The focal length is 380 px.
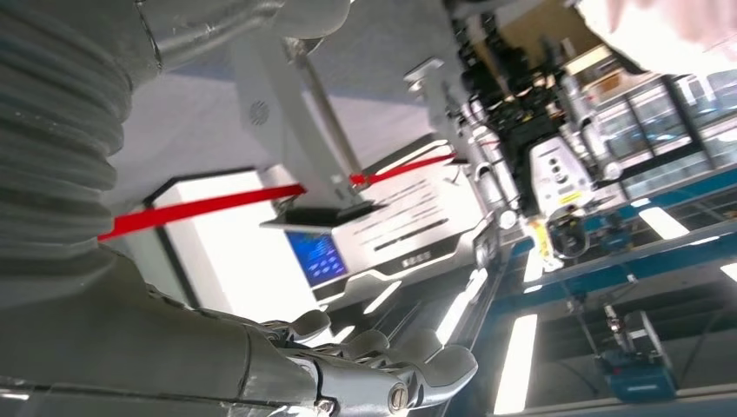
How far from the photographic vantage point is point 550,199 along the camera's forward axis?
5.292 feet

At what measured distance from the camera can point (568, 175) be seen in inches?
63.19

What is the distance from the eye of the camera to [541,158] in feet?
5.25

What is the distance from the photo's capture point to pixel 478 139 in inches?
71.59

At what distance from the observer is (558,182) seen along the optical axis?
1.60 m

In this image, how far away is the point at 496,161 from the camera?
1.78 metres
